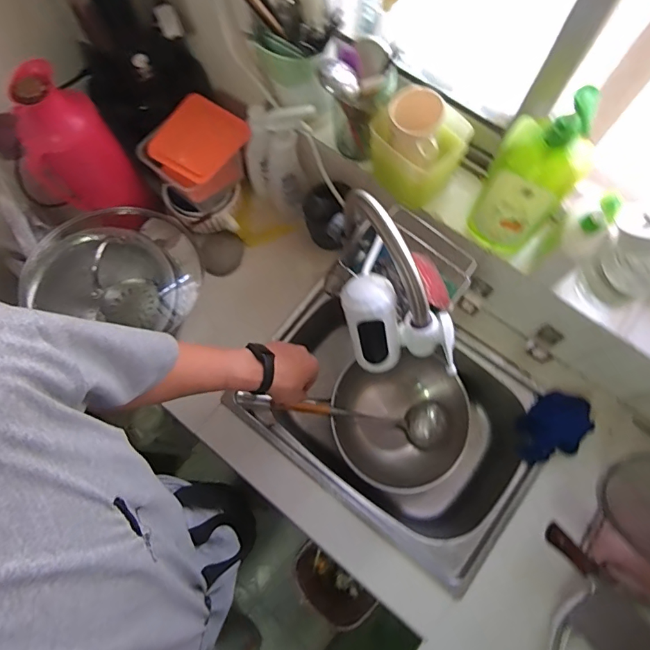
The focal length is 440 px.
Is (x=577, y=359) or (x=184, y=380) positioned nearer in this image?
(x=184, y=380)

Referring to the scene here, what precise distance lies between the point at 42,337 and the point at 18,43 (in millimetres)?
789

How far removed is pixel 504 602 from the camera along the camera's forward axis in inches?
28.68

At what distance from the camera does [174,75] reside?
80.3cm

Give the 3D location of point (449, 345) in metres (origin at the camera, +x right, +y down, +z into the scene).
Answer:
(0.162, 0.027, 0.572)

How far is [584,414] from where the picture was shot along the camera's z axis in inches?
30.73

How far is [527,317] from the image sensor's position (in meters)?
0.81

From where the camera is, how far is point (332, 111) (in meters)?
0.79

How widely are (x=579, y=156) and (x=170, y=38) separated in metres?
0.67

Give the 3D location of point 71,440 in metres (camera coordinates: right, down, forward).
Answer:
(-0.155, 0.070, 0.268)

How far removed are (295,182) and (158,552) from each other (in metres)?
0.70

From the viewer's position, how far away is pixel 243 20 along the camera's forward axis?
2.158ft

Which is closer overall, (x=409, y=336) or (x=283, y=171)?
(x=409, y=336)

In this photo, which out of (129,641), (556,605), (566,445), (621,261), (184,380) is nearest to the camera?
(129,641)

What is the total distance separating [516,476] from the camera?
0.80m

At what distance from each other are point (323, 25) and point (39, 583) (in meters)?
0.72

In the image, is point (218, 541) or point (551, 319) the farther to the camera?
point (551, 319)

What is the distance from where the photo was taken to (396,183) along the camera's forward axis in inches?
27.67

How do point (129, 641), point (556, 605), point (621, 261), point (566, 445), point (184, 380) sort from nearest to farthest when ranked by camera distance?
point (129, 641)
point (184, 380)
point (621, 261)
point (556, 605)
point (566, 445)

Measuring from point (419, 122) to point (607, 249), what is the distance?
321 millimetres

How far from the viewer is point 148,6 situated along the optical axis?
0.74 metres

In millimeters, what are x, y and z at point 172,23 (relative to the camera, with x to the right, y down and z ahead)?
(-254, -502, 730)

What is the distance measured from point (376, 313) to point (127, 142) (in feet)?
2.13
